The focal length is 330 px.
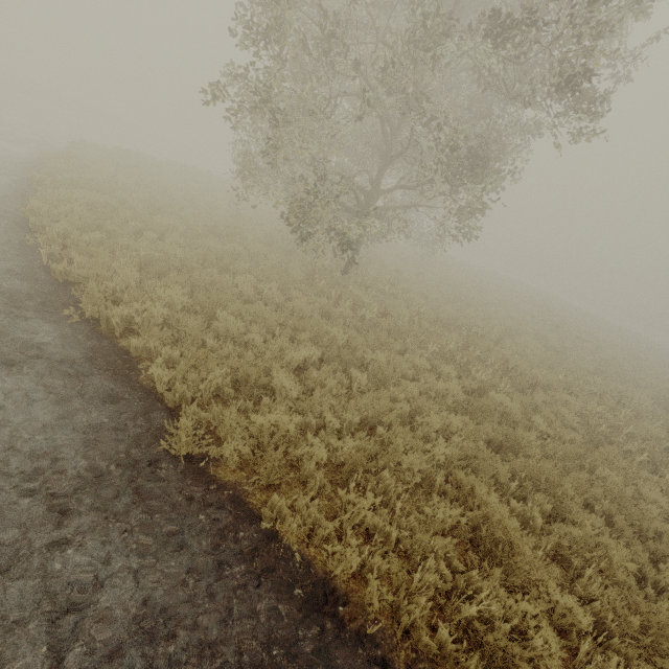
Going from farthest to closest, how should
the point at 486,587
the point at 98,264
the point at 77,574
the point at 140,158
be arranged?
the point at 140,158, the point at 98,264, the point at 486,587, the point at 77,574

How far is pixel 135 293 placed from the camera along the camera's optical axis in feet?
21.1

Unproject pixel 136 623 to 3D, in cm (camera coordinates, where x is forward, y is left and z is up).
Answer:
(276, 163, -238)

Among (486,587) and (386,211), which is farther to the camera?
(386,211)

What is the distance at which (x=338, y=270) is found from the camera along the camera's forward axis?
12617 mm

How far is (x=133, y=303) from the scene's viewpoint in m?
6.22

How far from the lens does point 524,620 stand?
388 cm

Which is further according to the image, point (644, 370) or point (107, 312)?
point (644, 370)

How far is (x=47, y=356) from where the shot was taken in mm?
4887

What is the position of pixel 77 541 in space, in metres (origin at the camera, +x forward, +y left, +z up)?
(3.10, 2.38, -1.93)

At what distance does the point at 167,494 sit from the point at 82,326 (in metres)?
3.71

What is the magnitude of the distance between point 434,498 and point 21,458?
16.0ft

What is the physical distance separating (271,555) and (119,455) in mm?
2121

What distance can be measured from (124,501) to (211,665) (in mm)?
1749

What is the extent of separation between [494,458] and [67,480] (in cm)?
641

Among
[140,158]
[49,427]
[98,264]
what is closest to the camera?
[49,427]

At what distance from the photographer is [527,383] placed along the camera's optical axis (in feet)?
30.8

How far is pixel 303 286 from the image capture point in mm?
10781

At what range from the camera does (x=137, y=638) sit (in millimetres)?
2682

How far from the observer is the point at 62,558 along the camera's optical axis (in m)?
2.96

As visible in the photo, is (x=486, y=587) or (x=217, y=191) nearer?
(x=486, y=587)

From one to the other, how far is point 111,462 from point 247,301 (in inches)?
212

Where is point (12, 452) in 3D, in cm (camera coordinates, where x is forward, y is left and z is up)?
(360, 347, -126)
